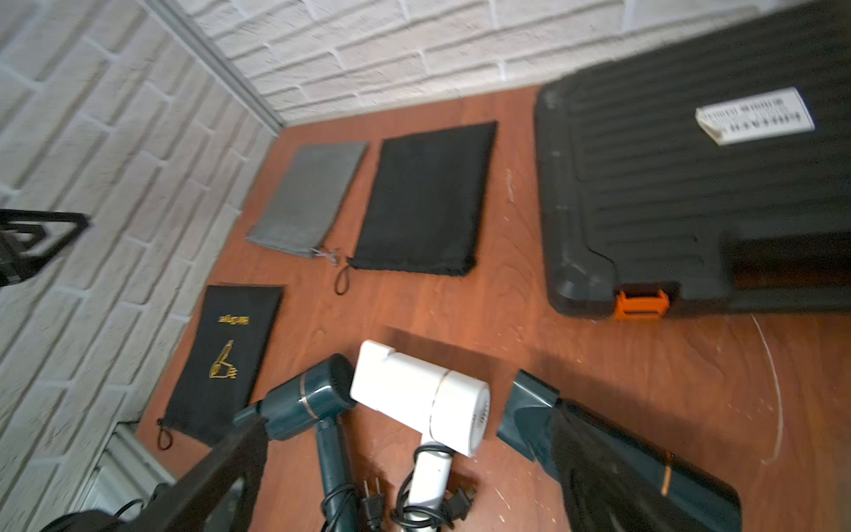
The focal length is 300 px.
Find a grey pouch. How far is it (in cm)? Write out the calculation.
Pixel: (290, 229)
Opposite edges: (282, 251), (327, 144)
Apparent size = sqrt((327 - 282)^2 + (251 - 144)^2) = 116 px
Actual size ≈ 23.3 cm
Depth = focal length * actual size / apparent size = 300 * 23.3 / 116 = 60.3 cm
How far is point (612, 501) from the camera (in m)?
0.076
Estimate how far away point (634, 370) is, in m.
0.286
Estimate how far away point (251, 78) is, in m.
0.660
